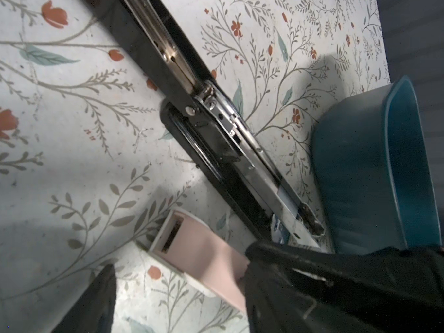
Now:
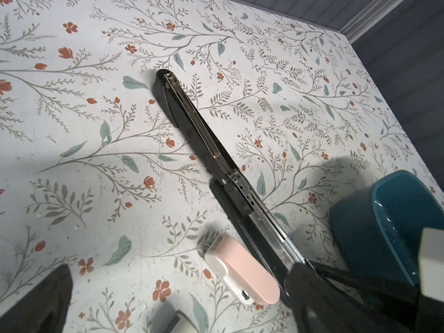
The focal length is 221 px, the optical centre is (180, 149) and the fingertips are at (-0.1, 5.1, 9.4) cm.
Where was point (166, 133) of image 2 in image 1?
out of view
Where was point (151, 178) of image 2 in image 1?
[8, 113]
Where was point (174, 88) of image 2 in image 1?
out of view
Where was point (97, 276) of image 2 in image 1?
out of view
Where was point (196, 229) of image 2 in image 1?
[132, 204]
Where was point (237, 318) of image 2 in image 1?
[200, 314]
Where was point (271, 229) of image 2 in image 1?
[266, 182]
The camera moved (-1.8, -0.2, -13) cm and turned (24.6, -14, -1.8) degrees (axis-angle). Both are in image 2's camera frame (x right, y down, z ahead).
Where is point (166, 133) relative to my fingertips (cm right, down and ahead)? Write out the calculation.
Same point in image 1: out of view, so can't triangulate
Depth by eye ≈ 26.4 cm
Right of the camera ≈ -1.7 cm
Down from the camera ≈ -1.7 cm
From the fingertips = (right, down, depth) - fingertips = (-1.7, -1.7, 26.4) - (-0.1, 5.1, 9.4) = (-1.6, -6.8, 17.0) cm
Between the fingers? no
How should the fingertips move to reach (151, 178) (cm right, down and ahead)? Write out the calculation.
Same point in image 1: (8, 113)
Lens distortion: small
Corrected for the turn = (8, 113) rotated by (-24.6, 14, 1.8) degrees = (80, 204)
Disparity in x = 80 - 151 = -71 px
Pixels from centre = 80 - 180 = -100 px
Depth = (focal length · move right - pixels from centre · move ahead) / disparity = (221 · (-1.8) - (-100) · (-13)) / (-71) = (-397.8 - 1300) / (-71) = -1697.8 / (-71) = 23.9 cm
Right of the camera ≈ -3.1 cm
Down from the camera ≈ 2.9 cm
From the fingertips = (right, down, depth) - fingertips = (-3.1, 2.9, 23.9) - (-0.1, 5.1, 9.4) = (-3.0, -2.2, 14.5) cm
Between the fingers? no
